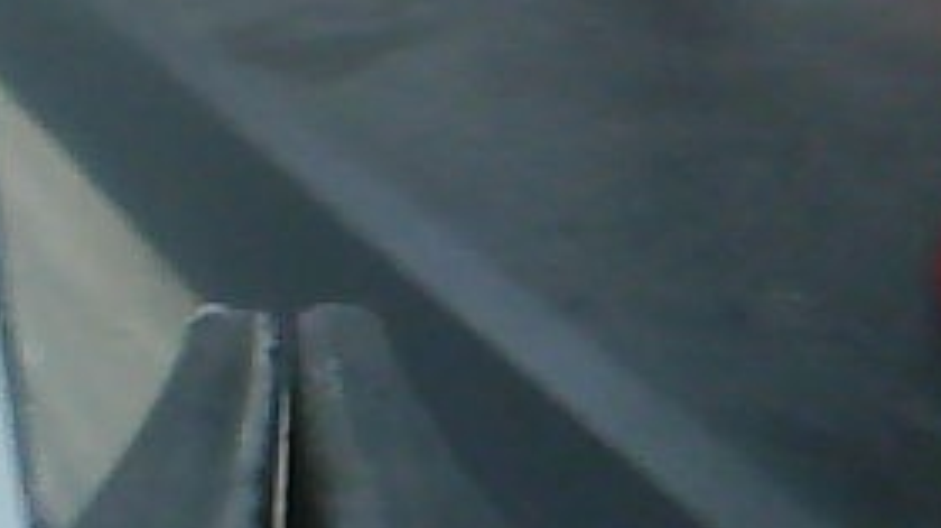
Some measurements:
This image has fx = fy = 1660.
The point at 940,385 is 0.0 cm above the work surface.
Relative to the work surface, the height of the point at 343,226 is 6.2 cm.
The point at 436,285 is 6.6 cm above the work surface.
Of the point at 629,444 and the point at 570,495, the point at 570,495 is lower.
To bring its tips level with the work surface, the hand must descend 27.4 cm.
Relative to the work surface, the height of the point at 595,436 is 6.3 cm.
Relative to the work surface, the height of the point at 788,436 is 0.0 cm.
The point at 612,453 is 6.3 cm above the work surface.
